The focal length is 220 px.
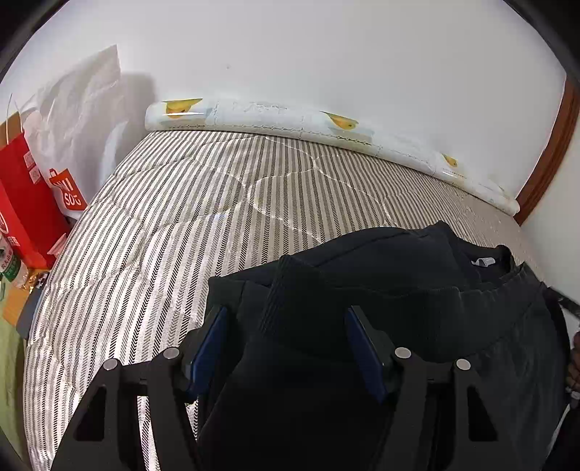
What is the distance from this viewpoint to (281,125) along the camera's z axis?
0.284m

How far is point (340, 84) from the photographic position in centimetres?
28.1

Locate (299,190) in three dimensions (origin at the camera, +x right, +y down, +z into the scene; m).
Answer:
(0.012, -0.061, 0.221)

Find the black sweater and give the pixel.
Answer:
(381, 290)

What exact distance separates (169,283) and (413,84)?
45.3 cm

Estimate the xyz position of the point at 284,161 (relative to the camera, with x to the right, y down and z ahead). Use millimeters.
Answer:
(-4, -107, 254)

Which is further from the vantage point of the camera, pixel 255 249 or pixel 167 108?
pixel 167 108

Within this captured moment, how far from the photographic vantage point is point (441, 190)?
0.303 metres

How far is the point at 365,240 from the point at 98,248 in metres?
0.226

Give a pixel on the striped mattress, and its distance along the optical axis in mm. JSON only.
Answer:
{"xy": [181, 217], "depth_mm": 177}

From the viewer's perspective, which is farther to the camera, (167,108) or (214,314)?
(167,108)

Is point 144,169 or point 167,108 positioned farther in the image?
point 167,108

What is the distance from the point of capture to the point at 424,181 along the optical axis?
307mm

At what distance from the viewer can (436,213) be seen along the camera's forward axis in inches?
9.92

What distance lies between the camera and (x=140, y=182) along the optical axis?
0.648ft

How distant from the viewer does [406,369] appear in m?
0.063

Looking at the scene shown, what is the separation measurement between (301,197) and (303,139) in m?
0.139

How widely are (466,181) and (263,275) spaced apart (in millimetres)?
455

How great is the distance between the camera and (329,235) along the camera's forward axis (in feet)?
0.621
